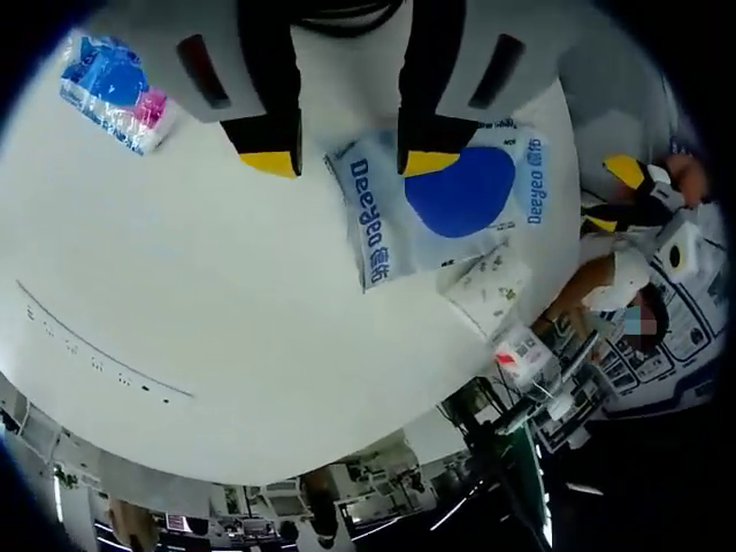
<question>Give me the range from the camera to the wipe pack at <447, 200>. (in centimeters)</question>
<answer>16.1 cm</answer>
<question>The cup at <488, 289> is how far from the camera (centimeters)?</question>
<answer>19.6 cm</answer>
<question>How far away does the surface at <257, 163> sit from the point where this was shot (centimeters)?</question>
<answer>8.7 cm</answer>
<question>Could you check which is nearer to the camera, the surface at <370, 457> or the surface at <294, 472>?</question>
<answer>the surface at <294, 472></answer>
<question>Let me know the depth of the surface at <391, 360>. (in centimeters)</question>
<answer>26.6 cm</answer>
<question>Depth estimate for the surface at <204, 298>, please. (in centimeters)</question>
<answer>14.7 cm</answer>
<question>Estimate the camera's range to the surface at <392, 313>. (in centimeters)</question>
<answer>21.7 cm</answer>
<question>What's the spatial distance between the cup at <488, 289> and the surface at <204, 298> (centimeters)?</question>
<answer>23.0 cm</answer>
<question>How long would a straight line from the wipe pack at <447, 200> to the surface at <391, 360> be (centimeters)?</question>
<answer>18.4 cm</answer>
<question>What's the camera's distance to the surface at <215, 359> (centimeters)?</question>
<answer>18.3 cm</answer>
